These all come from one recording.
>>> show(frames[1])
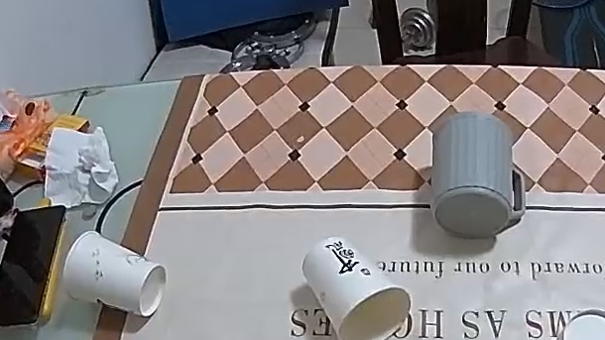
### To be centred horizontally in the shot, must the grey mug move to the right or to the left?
left

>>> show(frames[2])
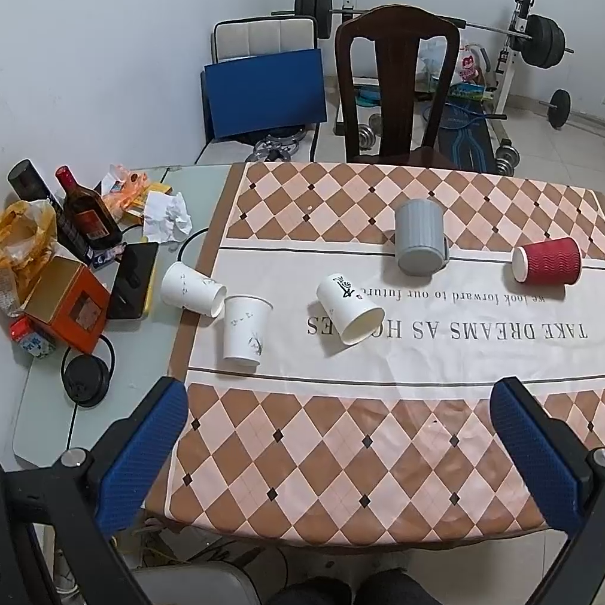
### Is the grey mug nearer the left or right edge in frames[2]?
right

